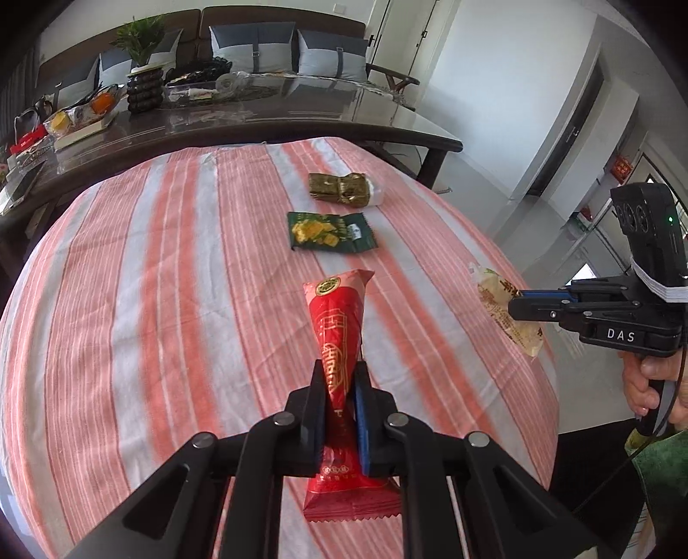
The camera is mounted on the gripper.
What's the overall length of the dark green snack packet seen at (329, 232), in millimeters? 87
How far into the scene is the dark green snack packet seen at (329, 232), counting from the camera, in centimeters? 25.2
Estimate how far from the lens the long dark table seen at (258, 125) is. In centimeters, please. 38.0
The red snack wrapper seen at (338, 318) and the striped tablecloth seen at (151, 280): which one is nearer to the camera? red snack wrapper
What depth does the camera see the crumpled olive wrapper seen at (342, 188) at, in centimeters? 30.0
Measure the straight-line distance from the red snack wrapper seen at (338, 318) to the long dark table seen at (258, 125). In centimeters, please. 44.1
